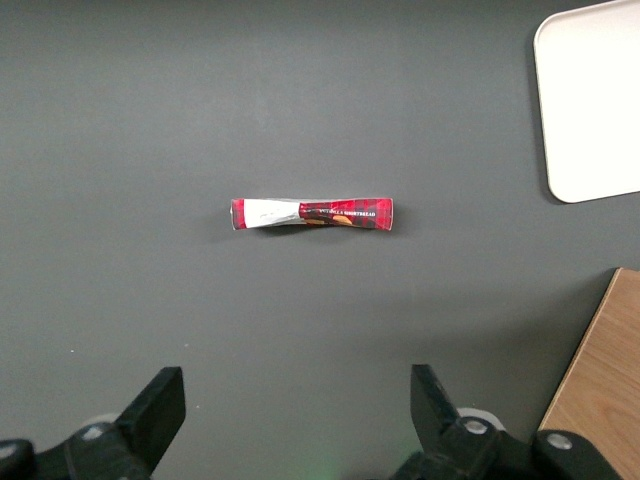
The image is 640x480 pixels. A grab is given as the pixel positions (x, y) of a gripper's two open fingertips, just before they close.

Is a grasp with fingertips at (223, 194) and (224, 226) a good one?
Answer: No

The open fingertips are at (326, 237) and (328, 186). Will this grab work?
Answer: Yes

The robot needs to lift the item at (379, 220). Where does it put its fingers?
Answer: [[311, 194], [312, 226]]

